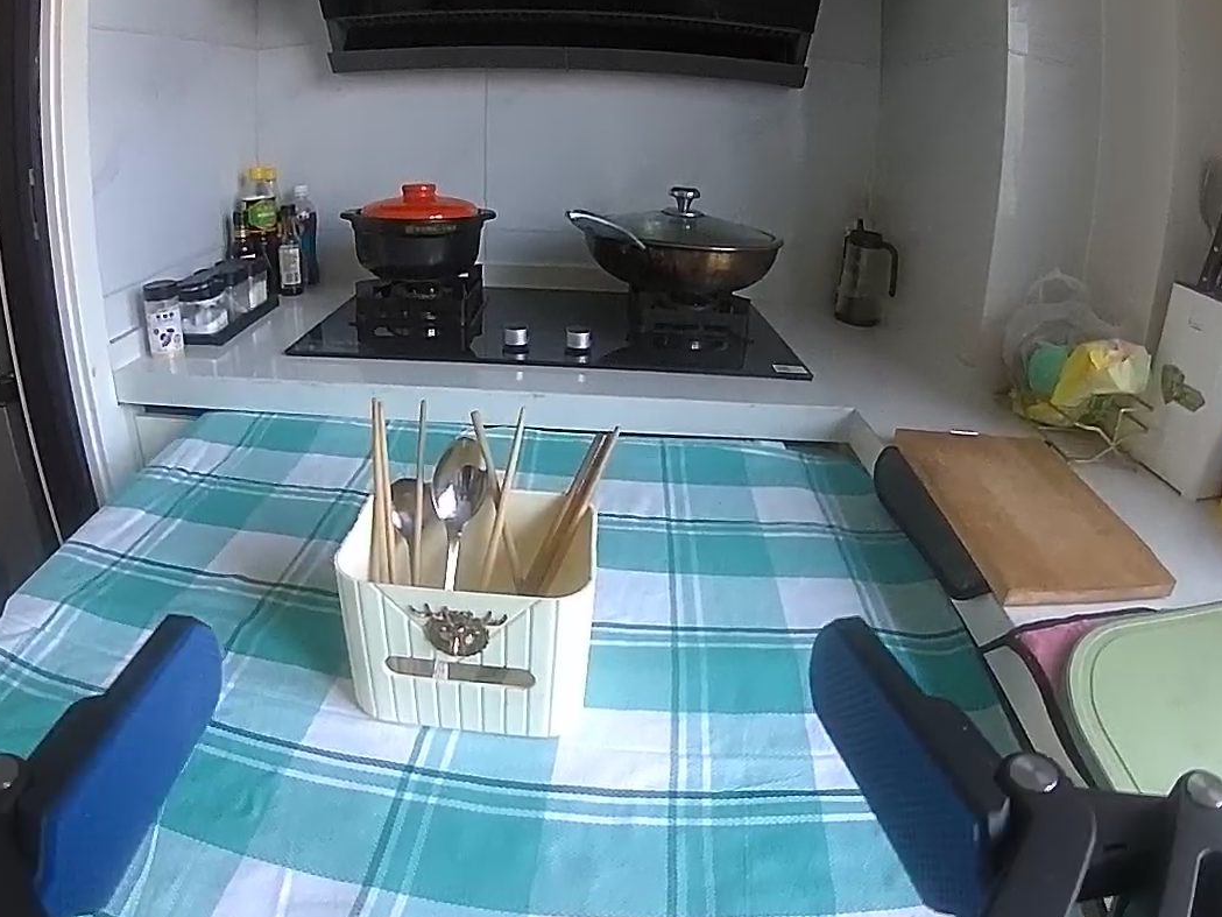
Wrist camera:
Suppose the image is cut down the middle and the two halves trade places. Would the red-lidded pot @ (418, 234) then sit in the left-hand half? no
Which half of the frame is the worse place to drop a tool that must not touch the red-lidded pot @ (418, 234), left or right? left
